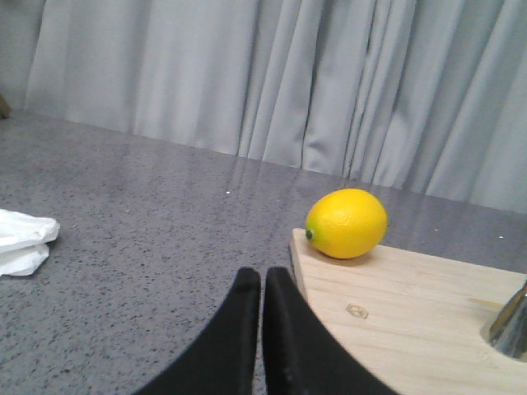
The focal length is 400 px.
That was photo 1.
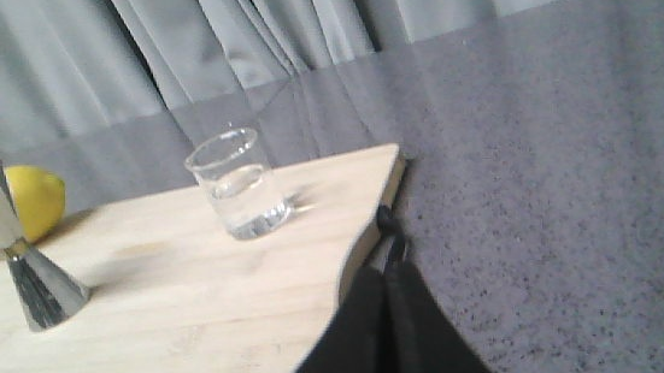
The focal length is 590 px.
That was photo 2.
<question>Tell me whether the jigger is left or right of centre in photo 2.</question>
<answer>left</answer>
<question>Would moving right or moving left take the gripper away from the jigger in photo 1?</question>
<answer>left</answer>
